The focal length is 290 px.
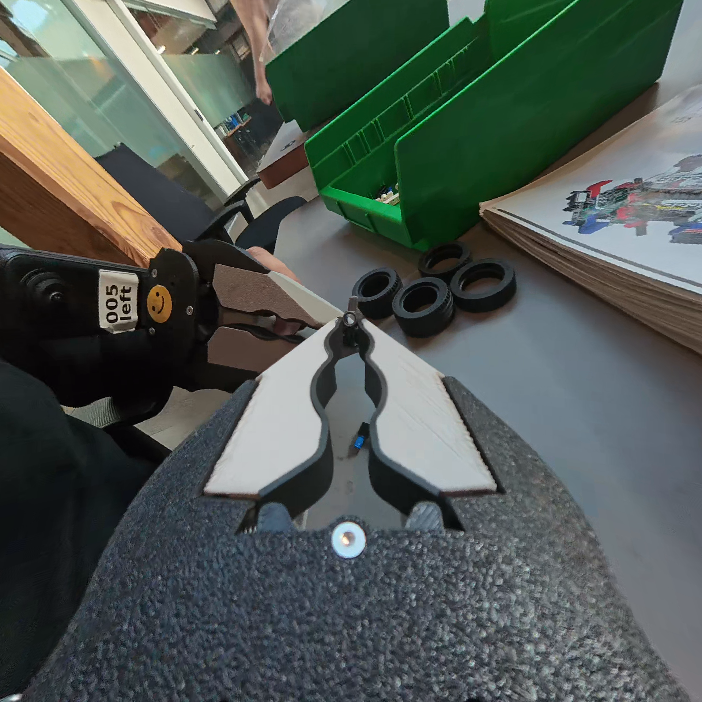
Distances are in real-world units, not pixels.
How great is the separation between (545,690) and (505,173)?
1.005 feet

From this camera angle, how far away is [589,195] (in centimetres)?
19.9

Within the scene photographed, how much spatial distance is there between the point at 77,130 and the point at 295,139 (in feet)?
12.13

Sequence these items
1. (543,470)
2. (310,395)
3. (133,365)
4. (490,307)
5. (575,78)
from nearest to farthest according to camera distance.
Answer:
(543,470) → (310,395) → (490,307) → (575,78) → (133,365)

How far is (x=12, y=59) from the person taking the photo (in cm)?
247.7

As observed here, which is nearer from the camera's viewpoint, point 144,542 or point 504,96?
point 144,542

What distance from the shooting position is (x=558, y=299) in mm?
186

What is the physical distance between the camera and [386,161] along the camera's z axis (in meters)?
0.39

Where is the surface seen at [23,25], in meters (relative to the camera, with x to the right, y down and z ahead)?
(-2.795, -2.776, 2.511)

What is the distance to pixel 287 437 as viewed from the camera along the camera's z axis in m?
0.07

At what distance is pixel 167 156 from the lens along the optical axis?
3.54m

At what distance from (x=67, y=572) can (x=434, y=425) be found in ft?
0.95

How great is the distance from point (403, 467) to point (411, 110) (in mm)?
448

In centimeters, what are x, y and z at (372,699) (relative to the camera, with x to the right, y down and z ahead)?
(0.3, 4.3, 3.6)

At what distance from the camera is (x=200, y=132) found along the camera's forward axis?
13.614ft

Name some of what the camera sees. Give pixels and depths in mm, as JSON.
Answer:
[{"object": "open instruction booklet", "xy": [608, 227], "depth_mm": 170}, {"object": "grey table", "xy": [532, 418], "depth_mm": 152}, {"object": "small black connector", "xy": [349, 322], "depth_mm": 141}]

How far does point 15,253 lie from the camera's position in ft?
0.43

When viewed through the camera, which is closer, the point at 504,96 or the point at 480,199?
the point at 504,96
